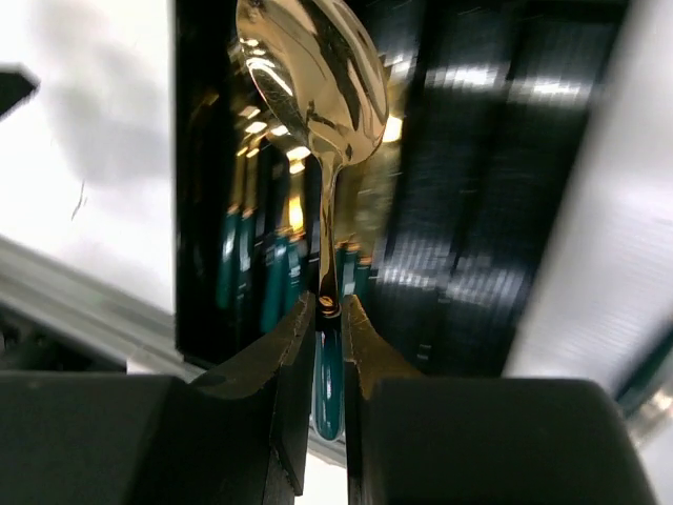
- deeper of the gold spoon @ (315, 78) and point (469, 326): point (469, 326)
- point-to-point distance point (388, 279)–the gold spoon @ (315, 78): 155 millimeters
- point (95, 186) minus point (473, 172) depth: 119 millimeters
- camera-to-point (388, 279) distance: 268 millimeters
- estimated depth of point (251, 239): 289 millimeters
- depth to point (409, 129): 231 millimeters
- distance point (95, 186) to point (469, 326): 322 millimeters
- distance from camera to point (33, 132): 353 millimeters
